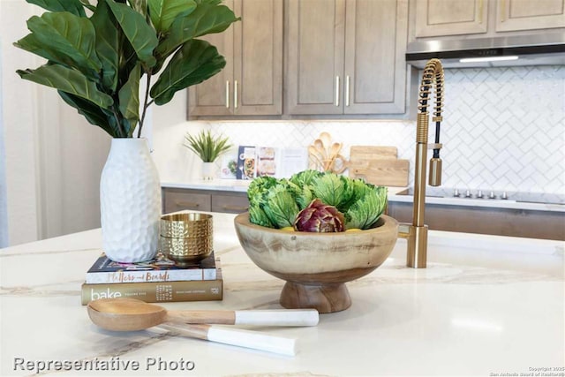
Q1. How far do you reckon the wooden spoon at 160,314 is from the white textured vase at 130,202? A rough figure will do. Say it as you would aloud.
A1. two hundred seventy-eight millimetres

Q2. Quick one: depth of the white textured vase at 130,202? A rough figure will do. Say it as you would aloud.
A2. one thousand three hundred thirty millimetres

Q3. Can you tell how far the gold brass container at 186,237 is from the camera? A rough figure will do. Say it as you would aloud.
A3. one thousand two hundred ninety-three millimetres

